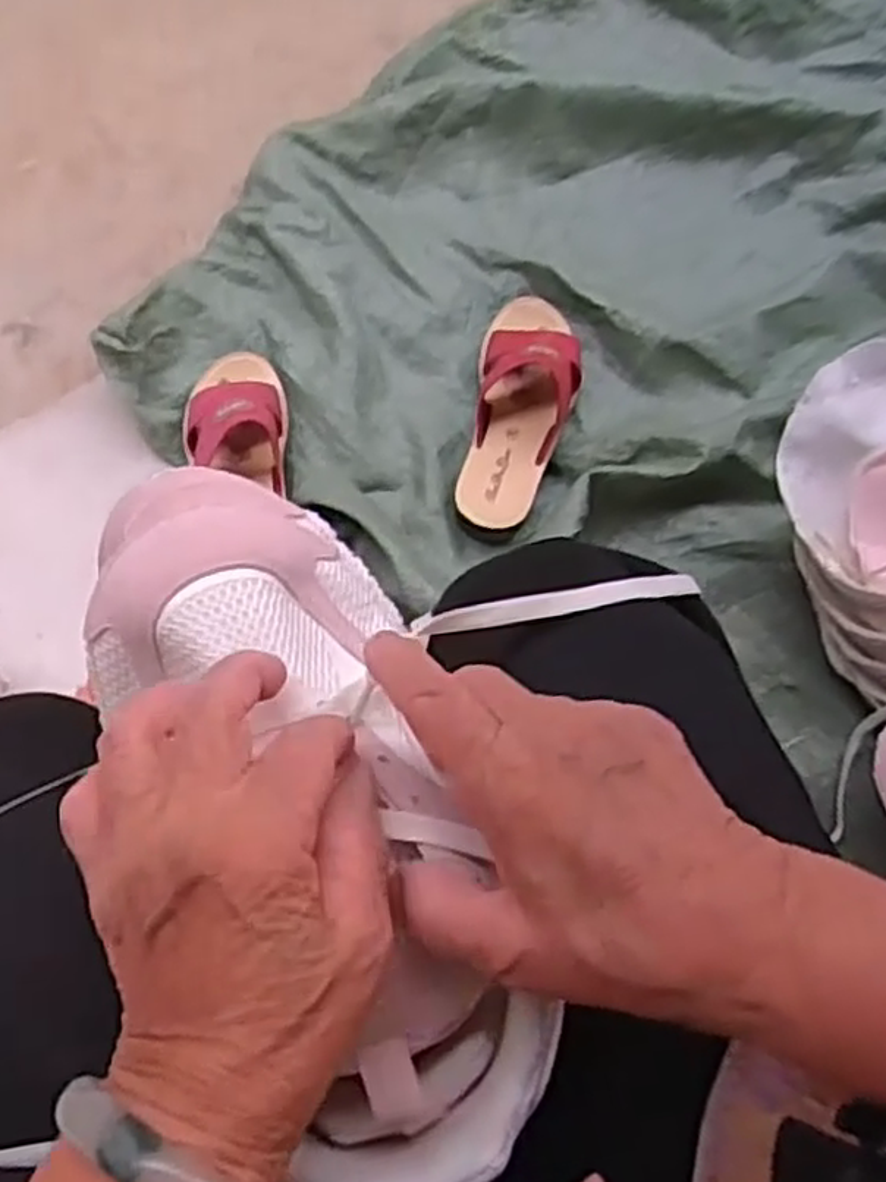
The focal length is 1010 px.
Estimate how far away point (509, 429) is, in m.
0.83
